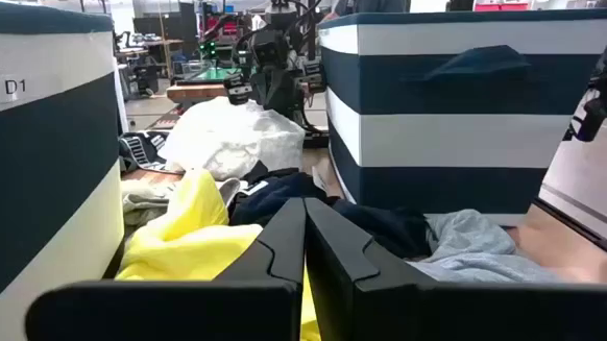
Report the distance the grey garment located at 474,258 lies ahead of the fingertips along the gripper's heading.
6.6 inches.

how to center the jaws on the grey garment located at 474,258? left or right, up or down, how much
6.9 inches right, 5.6 inches down.

Gripper vs the yellow garment located at 186,245 in the camera picture: move up or move down to point straight at it?
Down.

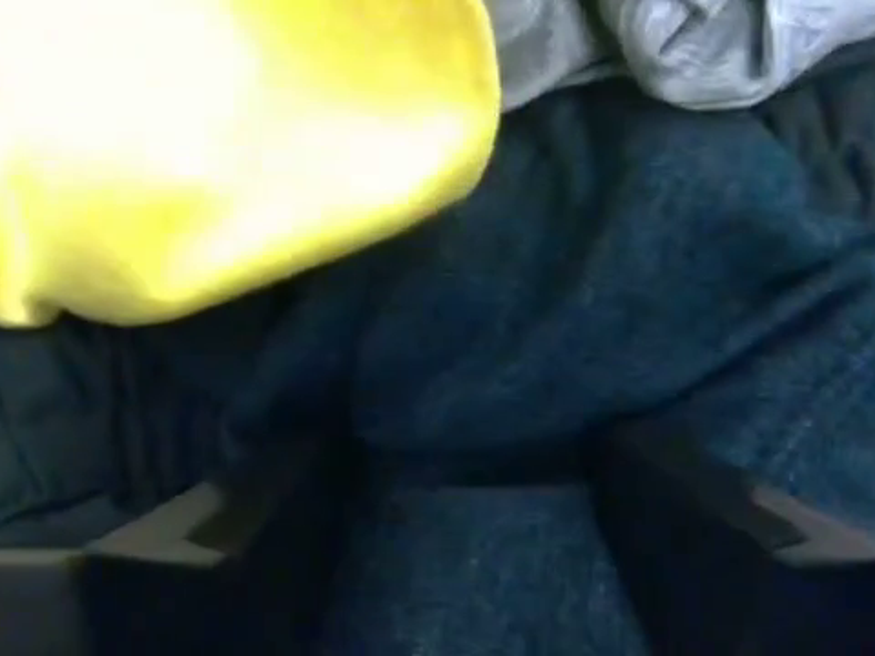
how to center the jaws on the yellow garment located at 106,157? left or right, up or down, how much
1.9 inches left, 2.0 inches up.

Gripper vs the grey garment located at 713,53 in the camera picture: move up or move down to point straight at it?
Up.

